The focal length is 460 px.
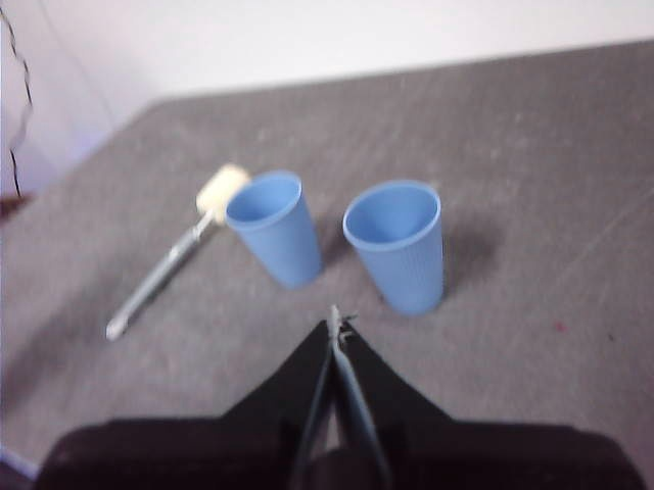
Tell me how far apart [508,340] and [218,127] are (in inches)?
26.80

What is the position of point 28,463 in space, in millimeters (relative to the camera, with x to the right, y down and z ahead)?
(-297, 214, 443)

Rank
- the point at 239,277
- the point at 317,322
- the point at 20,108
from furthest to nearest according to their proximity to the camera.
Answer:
the point at 20,108 > the point at 239,277 > the point at 317,322

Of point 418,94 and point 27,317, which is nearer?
point 27,317

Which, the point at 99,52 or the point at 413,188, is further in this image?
the point at 99,52

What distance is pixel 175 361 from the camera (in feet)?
1.58

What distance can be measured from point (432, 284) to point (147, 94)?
3.145 ft

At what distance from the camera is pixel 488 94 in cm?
65.7

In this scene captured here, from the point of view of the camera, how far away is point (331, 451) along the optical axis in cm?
8.7

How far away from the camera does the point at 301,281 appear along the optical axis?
498mm

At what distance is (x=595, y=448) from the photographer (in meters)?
0.06

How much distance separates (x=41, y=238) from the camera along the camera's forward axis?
766 millimetres

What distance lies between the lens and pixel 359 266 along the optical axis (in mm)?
498

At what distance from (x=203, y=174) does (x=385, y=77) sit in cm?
35.5

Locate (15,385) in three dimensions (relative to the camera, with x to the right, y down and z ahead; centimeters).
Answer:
(-36.5, 16.3, 52.7)

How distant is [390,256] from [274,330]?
171mm

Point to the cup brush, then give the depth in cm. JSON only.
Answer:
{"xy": [168, 266], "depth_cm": 58.6}

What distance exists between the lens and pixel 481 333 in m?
0.40
